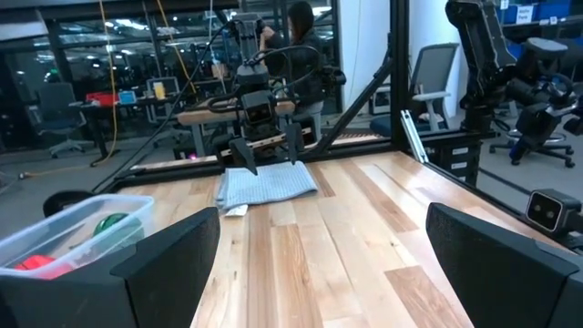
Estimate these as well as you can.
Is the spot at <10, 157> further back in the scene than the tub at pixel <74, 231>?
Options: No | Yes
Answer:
Yes
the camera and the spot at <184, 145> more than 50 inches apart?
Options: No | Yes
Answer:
Yes
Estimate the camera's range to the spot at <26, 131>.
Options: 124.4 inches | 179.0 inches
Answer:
179.0 inches
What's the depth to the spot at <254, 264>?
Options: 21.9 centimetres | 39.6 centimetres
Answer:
39.6 centimetres
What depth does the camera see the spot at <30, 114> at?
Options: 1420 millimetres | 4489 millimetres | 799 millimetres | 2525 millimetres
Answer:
4489 millimetres
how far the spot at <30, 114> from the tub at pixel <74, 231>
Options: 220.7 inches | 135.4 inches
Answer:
220.7 inches
